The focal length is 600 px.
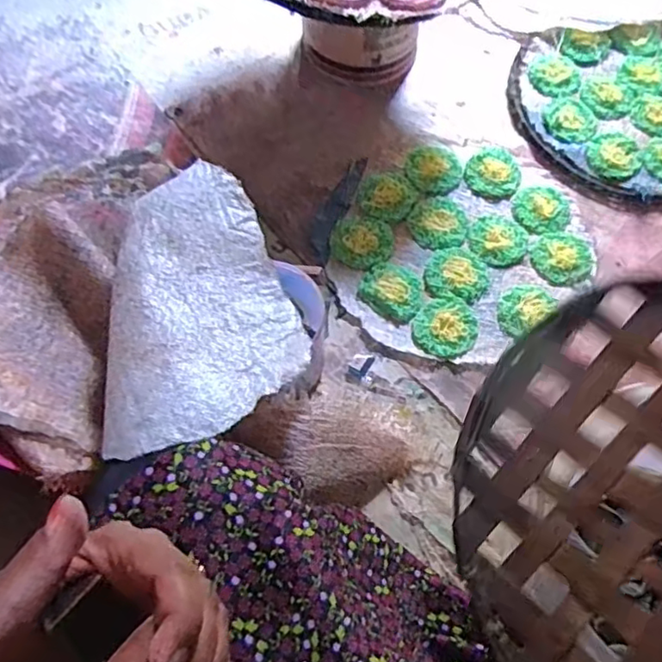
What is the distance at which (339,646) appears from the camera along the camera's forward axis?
46.7 cm

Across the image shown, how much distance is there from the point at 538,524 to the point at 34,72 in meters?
0.951

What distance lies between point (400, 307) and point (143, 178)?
1.122ft

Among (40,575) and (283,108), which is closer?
(40,575)

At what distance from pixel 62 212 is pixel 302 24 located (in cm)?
47.3

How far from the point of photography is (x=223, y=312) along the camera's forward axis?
0.629m

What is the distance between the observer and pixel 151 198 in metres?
0.670

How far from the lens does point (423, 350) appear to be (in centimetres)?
73.1

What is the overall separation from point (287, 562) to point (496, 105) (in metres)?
0.742

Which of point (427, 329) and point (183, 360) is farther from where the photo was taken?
point (427, 329)

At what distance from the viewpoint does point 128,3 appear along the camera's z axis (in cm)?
104.8

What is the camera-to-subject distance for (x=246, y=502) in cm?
50.2

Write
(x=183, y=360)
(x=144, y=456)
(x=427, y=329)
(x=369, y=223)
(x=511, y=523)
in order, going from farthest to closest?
(x=369, y=223) > (x=427, y=329) > (x=183, y=360) > (x=144, y=456) > (x=511, y=523)

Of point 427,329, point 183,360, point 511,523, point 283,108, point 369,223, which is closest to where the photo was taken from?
point 511,523

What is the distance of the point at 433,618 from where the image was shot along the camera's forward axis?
57.1 cm

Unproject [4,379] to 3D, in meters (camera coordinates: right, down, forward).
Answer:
(-0.305, 0.051, 0.613)

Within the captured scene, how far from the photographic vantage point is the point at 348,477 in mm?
629

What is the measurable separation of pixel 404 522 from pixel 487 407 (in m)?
0.265

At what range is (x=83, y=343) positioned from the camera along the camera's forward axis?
2.349 feet

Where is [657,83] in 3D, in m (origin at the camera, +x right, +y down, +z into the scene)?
(0.517, -0.385, 0.936)

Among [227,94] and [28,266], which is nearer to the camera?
[28,266]

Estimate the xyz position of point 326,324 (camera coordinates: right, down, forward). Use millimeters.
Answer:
(-1, -3, 753)

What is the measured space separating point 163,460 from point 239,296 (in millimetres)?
201
